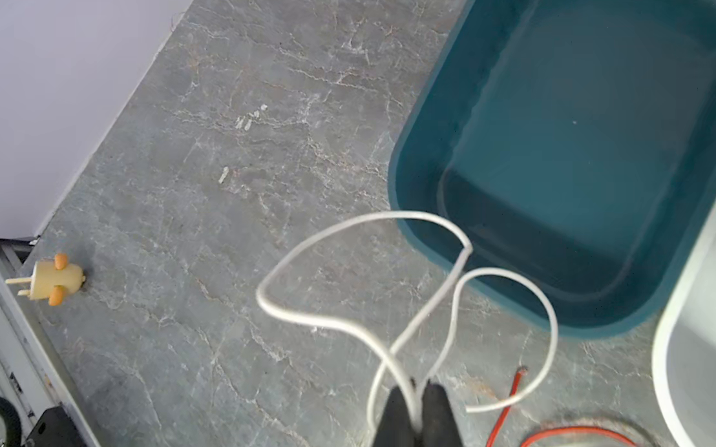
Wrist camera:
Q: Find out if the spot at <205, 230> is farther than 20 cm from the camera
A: yes
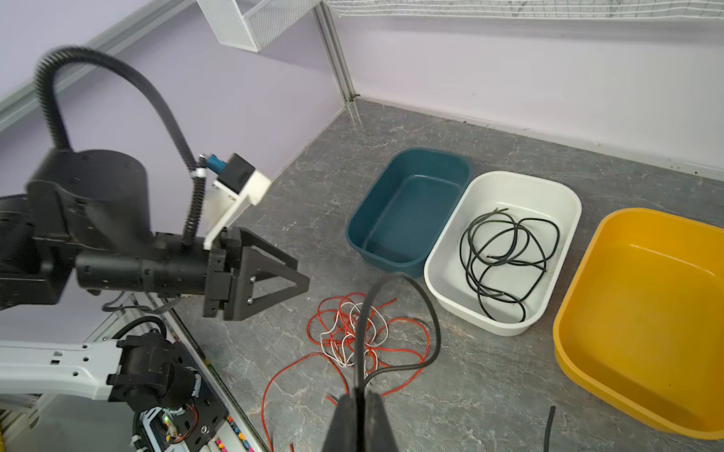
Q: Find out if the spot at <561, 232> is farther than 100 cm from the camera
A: no
